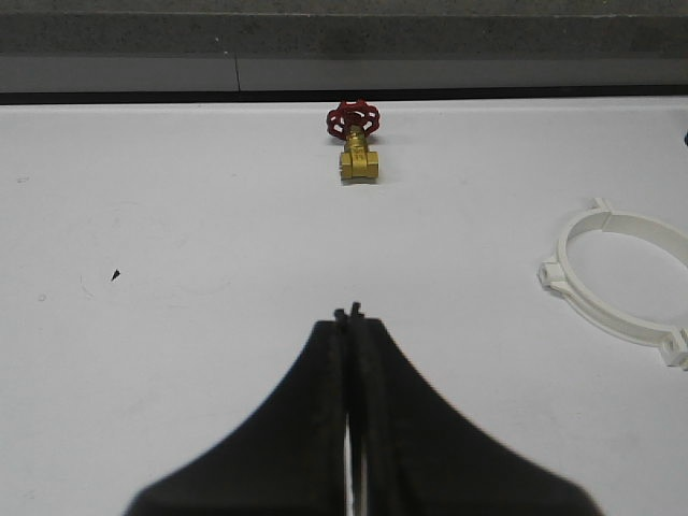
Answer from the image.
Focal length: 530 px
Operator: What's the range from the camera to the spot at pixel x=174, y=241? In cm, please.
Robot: Approximately 43.0 cm.
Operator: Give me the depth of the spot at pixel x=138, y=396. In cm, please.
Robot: I'd say 33.9 cm.
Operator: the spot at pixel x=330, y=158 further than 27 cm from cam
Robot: yes
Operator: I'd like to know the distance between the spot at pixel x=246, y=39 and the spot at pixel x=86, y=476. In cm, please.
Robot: Estimated: 39.3 cm.
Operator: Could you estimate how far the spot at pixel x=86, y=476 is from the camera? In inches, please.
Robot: It's roughly 12.0 in from the lens.
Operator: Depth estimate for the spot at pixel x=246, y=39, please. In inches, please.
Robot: Roughly 20.3 in.
